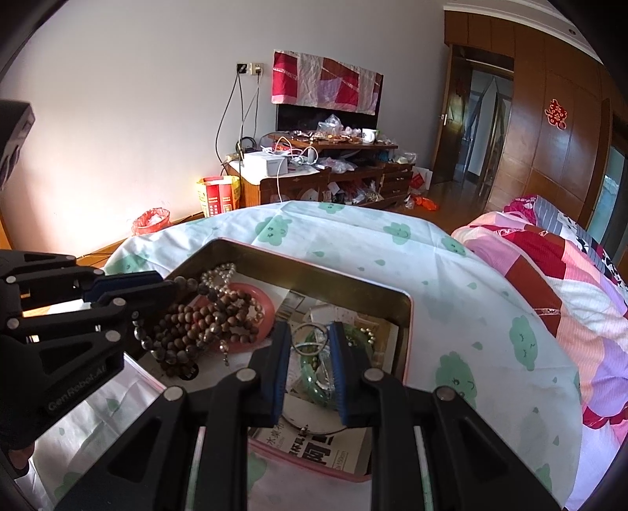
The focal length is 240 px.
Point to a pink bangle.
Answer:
(267, 309)

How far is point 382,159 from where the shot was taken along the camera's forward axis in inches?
63.34

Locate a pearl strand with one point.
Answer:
(220,275)

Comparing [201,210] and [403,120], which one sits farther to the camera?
[403,120]

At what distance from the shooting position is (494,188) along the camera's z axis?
2117 millimetres

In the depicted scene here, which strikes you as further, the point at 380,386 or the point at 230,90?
the point at 230,90

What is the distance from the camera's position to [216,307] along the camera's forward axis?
0.570ft

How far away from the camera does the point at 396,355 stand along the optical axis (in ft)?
0.599

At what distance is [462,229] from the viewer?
68.8 cm

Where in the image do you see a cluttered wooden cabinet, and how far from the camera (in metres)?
(325, 177), 1.317 metres

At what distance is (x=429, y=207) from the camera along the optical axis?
203.7 centimetres

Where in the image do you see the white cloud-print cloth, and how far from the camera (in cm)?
(451,283), 25.9 cm

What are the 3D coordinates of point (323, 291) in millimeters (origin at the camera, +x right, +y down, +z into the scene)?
(16, 22, 223)

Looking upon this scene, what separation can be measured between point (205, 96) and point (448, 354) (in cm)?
152.6

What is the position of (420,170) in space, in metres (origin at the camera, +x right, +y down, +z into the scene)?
(1.254, -1.078, 2.288)

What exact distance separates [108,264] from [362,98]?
1.838 meters

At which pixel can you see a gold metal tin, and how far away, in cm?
[406,326], 17.1 cm

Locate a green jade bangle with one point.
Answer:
(314, 381)

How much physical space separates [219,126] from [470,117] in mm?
3805

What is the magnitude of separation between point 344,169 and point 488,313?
130.7cm

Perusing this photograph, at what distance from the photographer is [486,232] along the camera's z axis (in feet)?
1.605

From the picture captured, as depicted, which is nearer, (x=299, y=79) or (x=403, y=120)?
(x=299, y=79)

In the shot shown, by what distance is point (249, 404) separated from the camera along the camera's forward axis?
0.217ft
